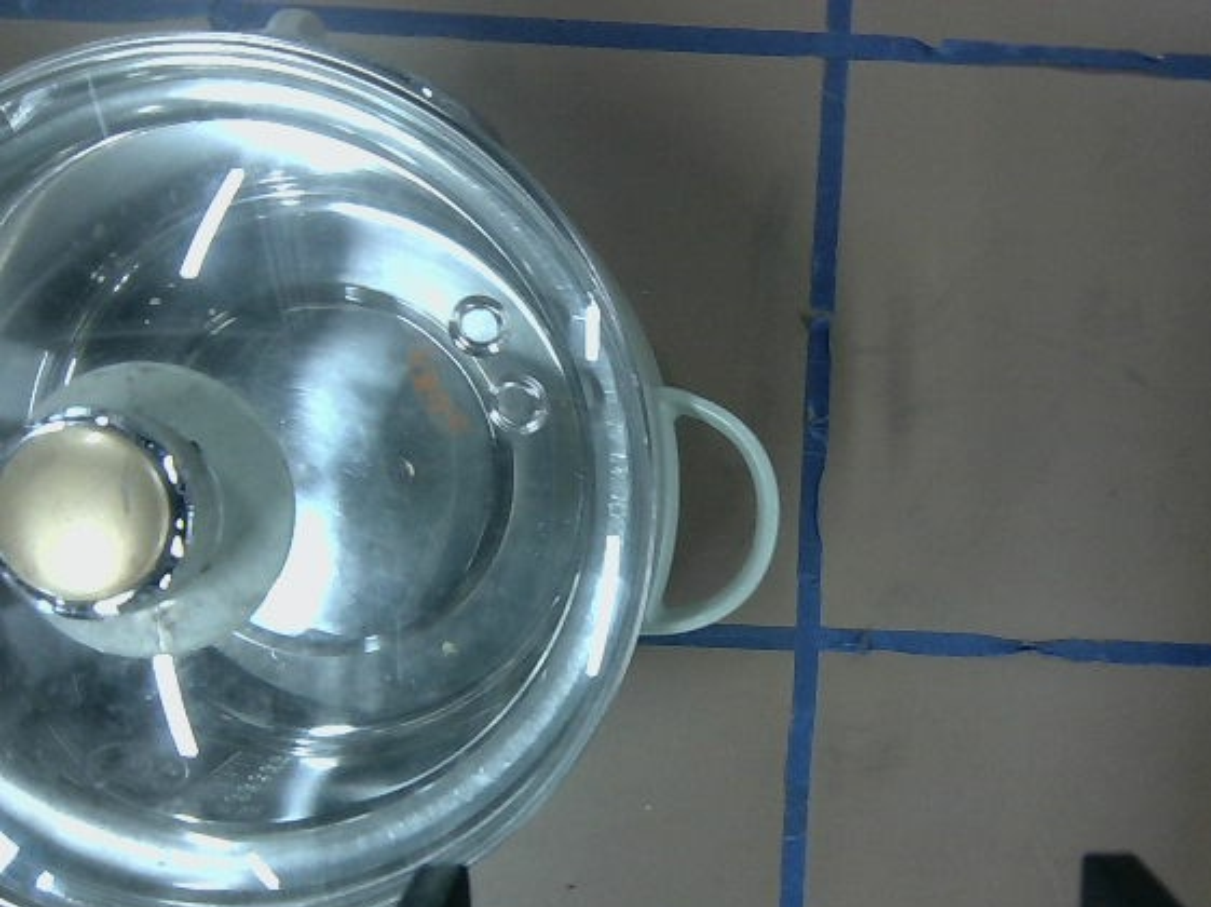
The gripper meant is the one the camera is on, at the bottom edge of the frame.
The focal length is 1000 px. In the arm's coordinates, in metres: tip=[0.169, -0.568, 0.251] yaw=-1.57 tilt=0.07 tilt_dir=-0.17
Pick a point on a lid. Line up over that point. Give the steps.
Lid: pixel (329, 474)
Where the gripper would land: (720, 647)
Offset right in the picture ≈ -0.137 m
Offset up in the picture ≈ 0.072 m
Picture right, in the arm's axes = (cos(yaw), sin(yaw)) = (cos(-1.57), sin(-1.57)) = (0.001, -1.000)
Picture up, in the arm's axes = (-sin(yaw), cos(yaw)) = (1.000, 0.001)
Move = offset right × picture right + offset up × picture up = -0.137 × (0.001, -1.000) + 0.072 × (1.000, 0.001) = (0.072, 0.137) m
New position = tip + move = (0.169, -0.568) + (0.072, 0.137) = (0.241, -0.431) m
Length of the move = √(0.072² + 0.137²) = 0.155 m
Lined up to begin with (within 0.02 m)? 0.155 ≥ 0.02, so no
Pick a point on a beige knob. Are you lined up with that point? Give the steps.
Beige knob: pixel (83, 491)
Where the gripper would land: (720, 647)
Offset right in the picture ≈ -0.139 m
Offset up in the picture ≈ 0.066 m
Picture right, in the arm's axes = (cos(yaw), sin(yaw)) = (cos(-1.57), sin(-1.57)) = (0.001, -1.000)
Picture up, in the arm's axes = (-sin(yaw), cos(yaw)) = (1.000, 0.001)
Move = offset right × picture right + offset up × picture up = -0.139 × (0.001, -1.000) + 0.066 × (1.000, 0.001) = (0.066, 0.139) m
New position = tip + move = (0.169, -0.568) + (0.066, 0.139) = (0.235, -0.429) m
Length of the move = √(0.066² + 0.139²) = 0.154 m
Lined up (within 0.02 m)? 0.154 ≥ 0.02, so no
